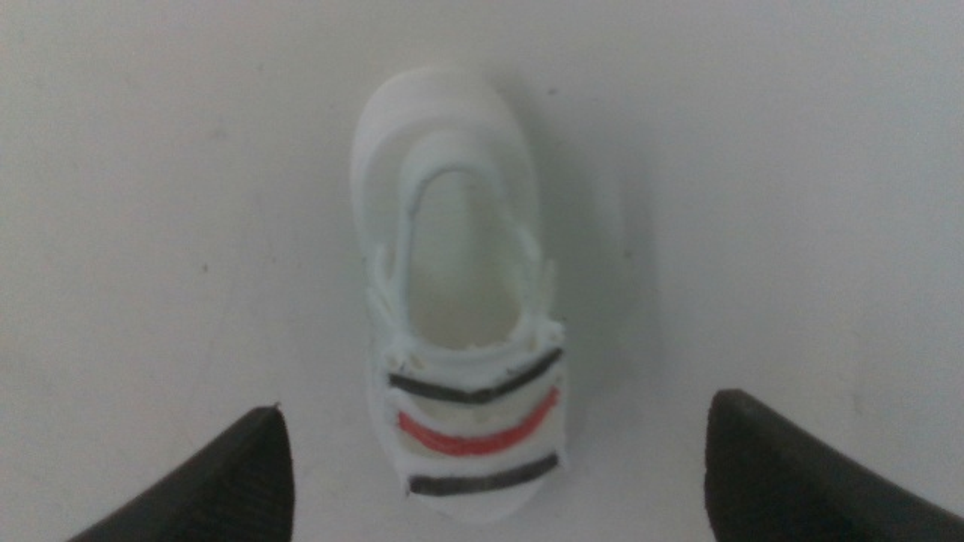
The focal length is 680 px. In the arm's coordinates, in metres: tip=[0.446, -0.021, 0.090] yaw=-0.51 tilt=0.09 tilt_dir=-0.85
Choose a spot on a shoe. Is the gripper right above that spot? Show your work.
Shoe: at (467, 368)
Spot straight below the gripper: (476, 278)
Offset right in the picture ≈ -0.004 m
Offset up in the picture ≈ -0.015 m
Picture right, in the arm's axes = (cos(yaw), sin(yaw)) = (cos(-0.51), sin(-0.51)) = (0.873, -0.488)
Picture up, in the arm's axes = (-sin(yaw), cos(yaw)) = (0.488, 0.873)
Move = offset right · picture right + offset up · picture up = -0.004 · (0.873, -0.488) + (-0.015) · (0.488, 0.873) = (-0.011, -0.011) m
Goal = tip + move = (0.446, -0.021) + (-0.011, -0.011) = (0.435, -0.032) m
Length of the move = √((-0.011)² + (-0.011)²) = 0.016 m
Lined up (within 0.02 m)? 0.016 < 0.02, so yes
